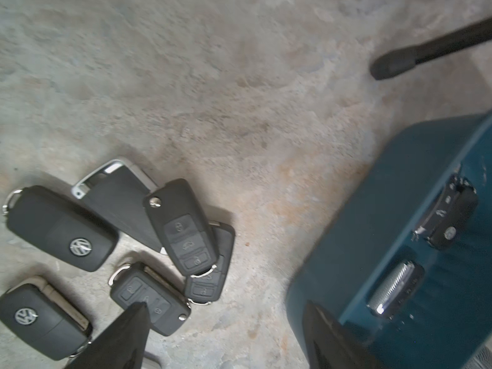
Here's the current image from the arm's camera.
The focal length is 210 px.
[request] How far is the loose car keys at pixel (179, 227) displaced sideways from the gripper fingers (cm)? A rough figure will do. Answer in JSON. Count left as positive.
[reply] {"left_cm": 3}
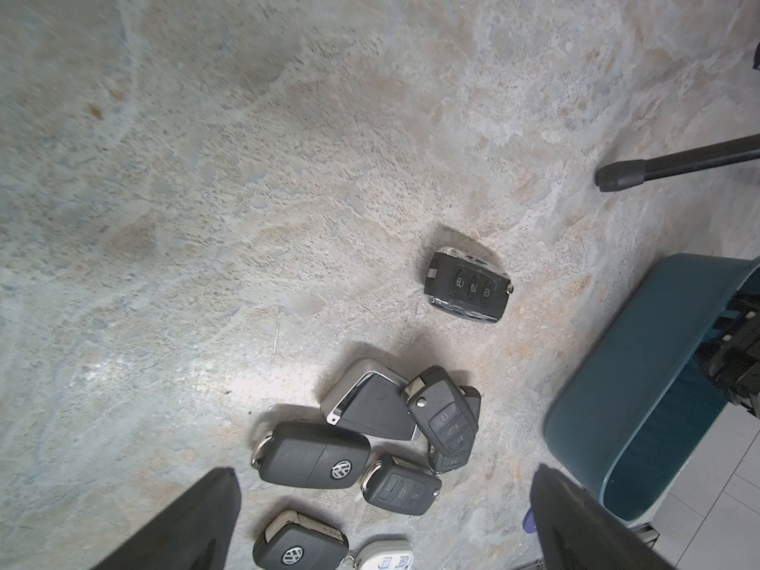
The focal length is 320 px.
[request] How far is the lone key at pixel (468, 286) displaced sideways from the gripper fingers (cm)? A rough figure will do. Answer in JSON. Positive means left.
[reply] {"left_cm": -5}
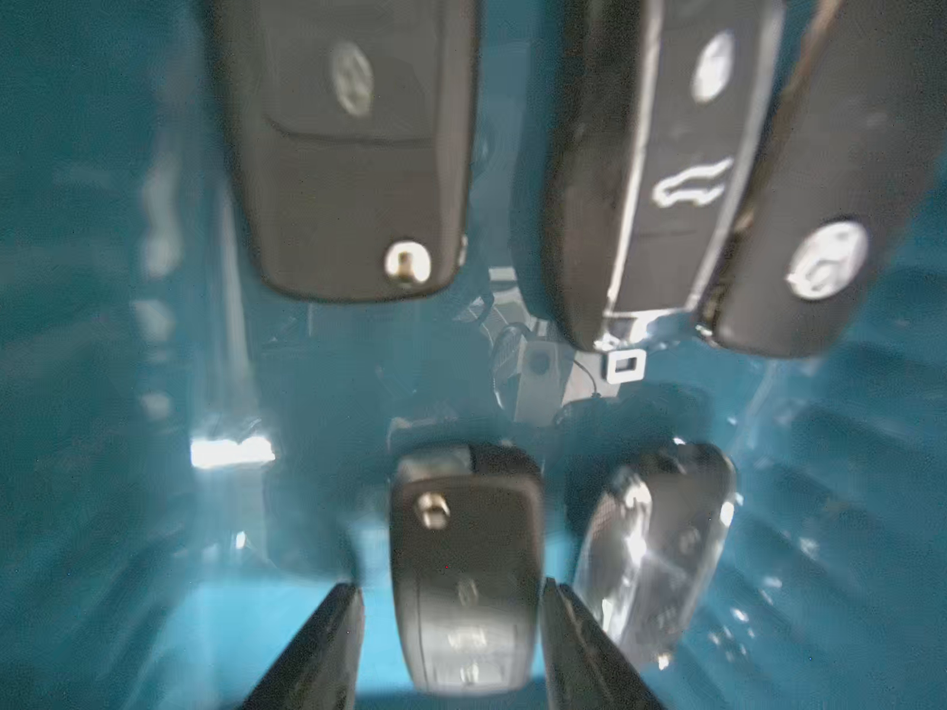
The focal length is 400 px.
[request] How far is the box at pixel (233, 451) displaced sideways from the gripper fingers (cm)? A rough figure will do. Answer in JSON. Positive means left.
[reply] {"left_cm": 4}
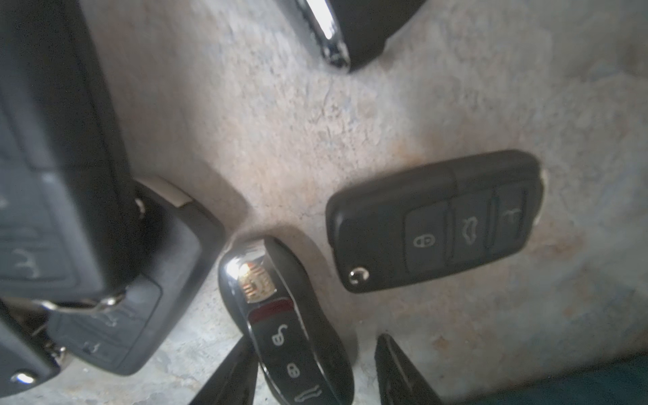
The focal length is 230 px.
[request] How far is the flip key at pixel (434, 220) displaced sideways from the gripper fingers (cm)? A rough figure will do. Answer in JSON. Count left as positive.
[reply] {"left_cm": -3}
